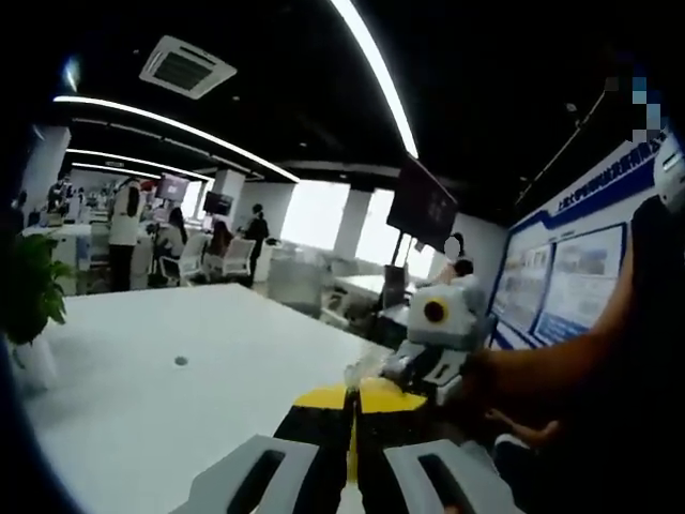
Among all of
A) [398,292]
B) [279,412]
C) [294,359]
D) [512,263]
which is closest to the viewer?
[279,412]

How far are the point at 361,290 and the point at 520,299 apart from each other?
2143 mm

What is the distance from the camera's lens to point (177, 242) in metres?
2.029

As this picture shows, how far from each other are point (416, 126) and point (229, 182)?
16.252ft

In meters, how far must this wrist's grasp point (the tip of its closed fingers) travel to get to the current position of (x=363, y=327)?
2.305

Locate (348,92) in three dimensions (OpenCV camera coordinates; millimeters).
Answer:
(-68, -2130, 1916)

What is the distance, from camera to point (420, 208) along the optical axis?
102.3 cm

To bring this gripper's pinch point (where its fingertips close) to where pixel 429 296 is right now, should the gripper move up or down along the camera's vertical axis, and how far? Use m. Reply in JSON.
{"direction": "up", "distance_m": 0.035}

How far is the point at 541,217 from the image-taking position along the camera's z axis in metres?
2.247

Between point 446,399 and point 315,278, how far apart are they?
1.628m

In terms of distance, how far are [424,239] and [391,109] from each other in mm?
1472

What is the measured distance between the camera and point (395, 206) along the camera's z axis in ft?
2.967

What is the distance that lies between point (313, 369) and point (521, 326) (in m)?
2.618

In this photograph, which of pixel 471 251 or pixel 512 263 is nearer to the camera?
pixel 512 263

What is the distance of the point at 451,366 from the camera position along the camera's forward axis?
0.198 metres

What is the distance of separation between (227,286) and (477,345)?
126.5 cm

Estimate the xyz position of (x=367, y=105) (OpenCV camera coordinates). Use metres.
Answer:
(0.161, -2.110, 2.134)

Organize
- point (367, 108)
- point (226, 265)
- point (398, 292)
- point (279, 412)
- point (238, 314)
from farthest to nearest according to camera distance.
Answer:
point (226, 265) > point (367, 108) > point (398, 292) > point (238, 314) > point (279, 412)

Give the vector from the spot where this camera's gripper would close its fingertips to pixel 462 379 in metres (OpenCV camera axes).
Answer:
(0.112, 0.049, 0.069)

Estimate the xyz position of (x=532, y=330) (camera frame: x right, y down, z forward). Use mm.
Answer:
(1908, 535, 1832)

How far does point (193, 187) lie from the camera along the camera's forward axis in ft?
15.846

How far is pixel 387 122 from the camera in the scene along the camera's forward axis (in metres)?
2.448

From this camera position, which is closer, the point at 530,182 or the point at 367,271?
the point at 530,182

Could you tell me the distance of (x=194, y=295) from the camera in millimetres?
874

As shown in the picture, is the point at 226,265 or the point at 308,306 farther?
the point at 226,265

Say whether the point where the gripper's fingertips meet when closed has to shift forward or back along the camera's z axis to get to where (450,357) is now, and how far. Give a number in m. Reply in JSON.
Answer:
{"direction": "forward", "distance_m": 0.086}

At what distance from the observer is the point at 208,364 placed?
0.483 m
